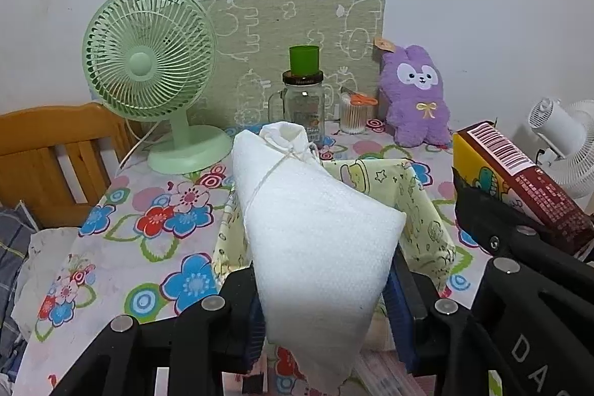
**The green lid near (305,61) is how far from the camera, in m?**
0.51 m

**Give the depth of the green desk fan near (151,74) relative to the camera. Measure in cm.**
38 cm

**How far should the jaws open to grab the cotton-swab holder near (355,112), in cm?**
7 cm

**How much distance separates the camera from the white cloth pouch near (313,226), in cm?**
10 cm

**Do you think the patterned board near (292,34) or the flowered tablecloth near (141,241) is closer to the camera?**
the flowered tablecloth

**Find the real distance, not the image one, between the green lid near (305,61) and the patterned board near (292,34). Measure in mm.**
139 mm

